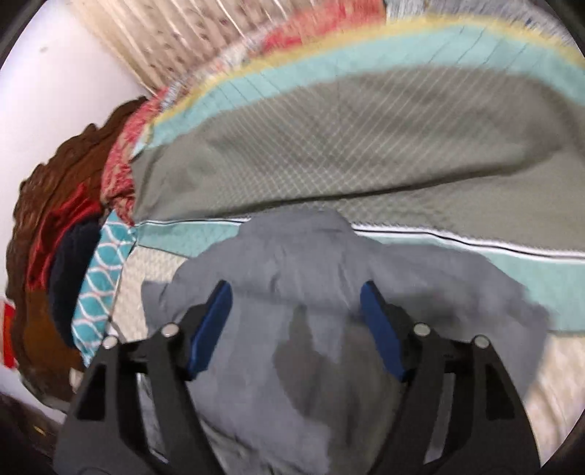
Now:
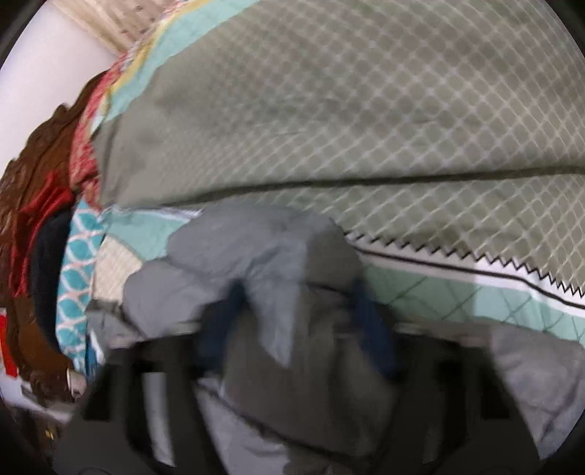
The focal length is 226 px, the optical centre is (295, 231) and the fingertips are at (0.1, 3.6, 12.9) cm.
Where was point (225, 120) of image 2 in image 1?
[271, 161]
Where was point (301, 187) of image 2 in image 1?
[315, 200]
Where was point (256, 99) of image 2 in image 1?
[290, 152]
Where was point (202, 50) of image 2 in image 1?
[253, 113]
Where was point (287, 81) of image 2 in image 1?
[308, 144]
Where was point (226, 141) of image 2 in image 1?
[270, 174]
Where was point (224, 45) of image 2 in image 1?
[269, 114]
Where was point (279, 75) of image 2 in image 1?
[304, 140]
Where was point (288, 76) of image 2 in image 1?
[309, 141]
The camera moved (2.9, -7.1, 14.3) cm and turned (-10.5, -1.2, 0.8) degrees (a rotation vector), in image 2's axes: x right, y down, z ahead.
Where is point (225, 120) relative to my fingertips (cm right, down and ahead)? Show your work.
Match in image 1: (271, 161)
Lens distortion: too large to triangulate
Depth ≈ 18.5 cm
Right of the camera ≈ -6.5 cm
Down from the camera ≈ -10.3 cm
From the fingertips = (right, down, depth) − fingertips = (-6.5, -10.3, 18.5) − (0.1, 3.6, 12.9) = (-6.6, -13.9, 5.6) cm
Between the fingers? no
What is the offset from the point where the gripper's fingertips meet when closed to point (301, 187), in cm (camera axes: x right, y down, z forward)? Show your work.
Match in image 1: (315, 200)
Lens distortion: small
Corrected for the turn = (315, 200) rotated by (10.5, 1.2, -0.8) degrees = (320, 156)
Parallax in y = 156 − 187 = -31 px
Pixels from centre = 156 − 231 = -75 px
Depth = (focal length × move down − pixels from centre × move ahead) / parallax = (226 × (-7.1) − (-75) × 14.3) / (-31) = (-1604.6 − (-1072.5)) / (-31) = -532.1 / (-31) = 17.2 cm
Right of the camera = (x − centre x) × depth / focal length = (301 − 295) × 17.2 / 226 = 0.5 cm
Down from the camera = (y − centre y) × depth / focal length = (187 − 231) × 17.2 / 226 = -3.3 cm
From the fingertips = (right, down, depth) − fingertips = (0.5, -3.3, 17.2) − (0.1, 3.6, 12.9) = (0.4, -6.9, 4.3) cm
Between the fingers? no
